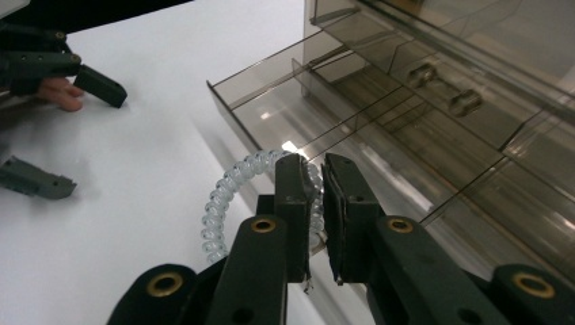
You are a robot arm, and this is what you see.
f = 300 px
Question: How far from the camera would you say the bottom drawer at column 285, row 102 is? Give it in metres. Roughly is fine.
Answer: 0.27 m

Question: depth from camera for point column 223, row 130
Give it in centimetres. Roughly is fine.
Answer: 25 cm

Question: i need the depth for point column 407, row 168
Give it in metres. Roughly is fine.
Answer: 0.22 m

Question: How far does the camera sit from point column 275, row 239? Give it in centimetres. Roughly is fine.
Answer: 7 cm

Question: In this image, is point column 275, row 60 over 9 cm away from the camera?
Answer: yes

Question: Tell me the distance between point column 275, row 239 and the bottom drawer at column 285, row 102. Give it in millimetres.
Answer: 215 mm

